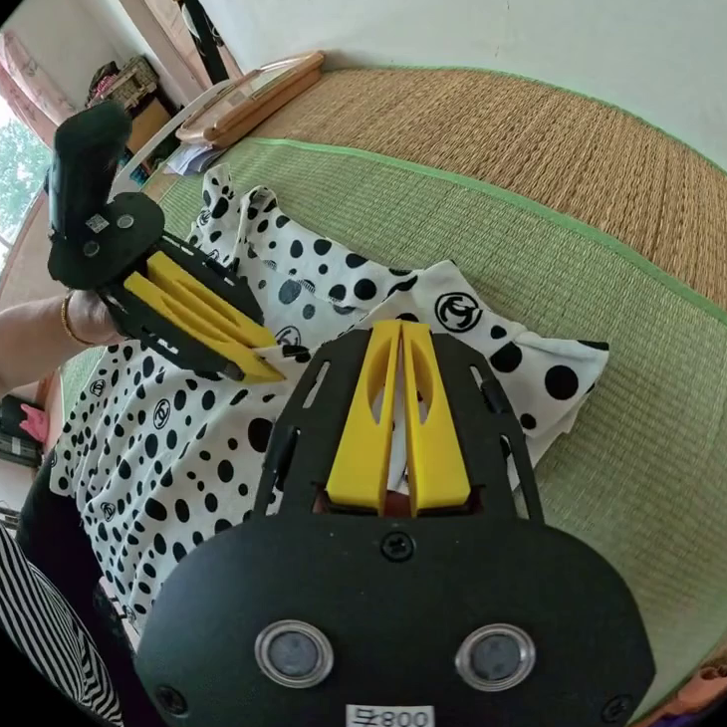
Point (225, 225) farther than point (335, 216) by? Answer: 5.5 cm
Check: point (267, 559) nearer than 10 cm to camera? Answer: Yes
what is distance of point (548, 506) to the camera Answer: 14.5 cm
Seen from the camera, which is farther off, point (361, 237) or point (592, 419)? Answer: Point (361, 237)
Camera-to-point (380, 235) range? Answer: 24.4 cm
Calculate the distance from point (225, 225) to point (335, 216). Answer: 17.0 cm
